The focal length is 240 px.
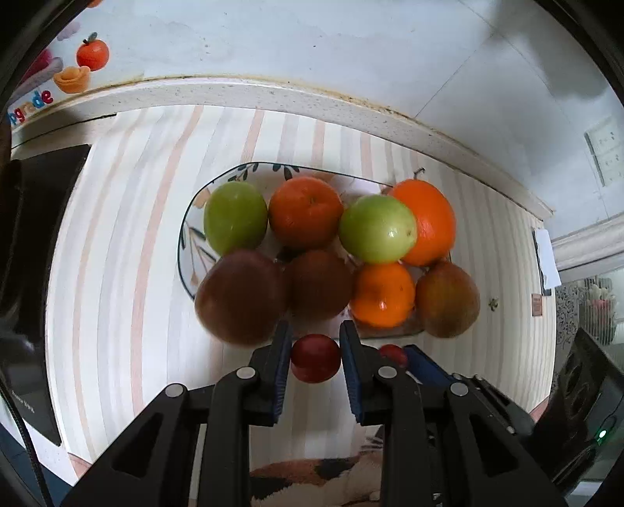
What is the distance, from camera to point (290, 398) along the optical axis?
0.199 metres

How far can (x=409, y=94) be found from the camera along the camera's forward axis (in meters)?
0.227

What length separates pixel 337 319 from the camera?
215 mm

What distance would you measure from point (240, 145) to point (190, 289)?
171mm

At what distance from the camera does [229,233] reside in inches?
6.53

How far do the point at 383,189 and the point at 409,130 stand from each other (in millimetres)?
121

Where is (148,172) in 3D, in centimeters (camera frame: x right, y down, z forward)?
(-18.3, -10.1, 20.5)

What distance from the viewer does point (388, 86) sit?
223mm

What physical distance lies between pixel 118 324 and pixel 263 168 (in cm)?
21.0

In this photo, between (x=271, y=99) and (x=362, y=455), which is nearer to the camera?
(x=362, y=455)

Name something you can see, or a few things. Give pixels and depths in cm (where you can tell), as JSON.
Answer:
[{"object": "speckled pale ledge", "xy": [273, 92], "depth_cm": 23.1}, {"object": "dark flat panel", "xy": [43, 187]}, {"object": "counter", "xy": [117, 242], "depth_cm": 18.3}, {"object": "white wall socket", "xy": [603, 148]}, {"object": "small round dark-red fruit", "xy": [315, 358], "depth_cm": 11.4}]

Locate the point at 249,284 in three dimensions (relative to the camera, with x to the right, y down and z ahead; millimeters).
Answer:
(-37, 12, 135)

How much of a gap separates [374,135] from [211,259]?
26.9cm

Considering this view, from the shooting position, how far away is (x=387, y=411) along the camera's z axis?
0.210ft

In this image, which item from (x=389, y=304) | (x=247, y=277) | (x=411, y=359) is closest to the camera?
(x=247, y=277)

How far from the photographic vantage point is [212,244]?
0.171 m

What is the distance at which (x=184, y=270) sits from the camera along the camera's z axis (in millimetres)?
173

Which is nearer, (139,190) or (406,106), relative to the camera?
(139,190)
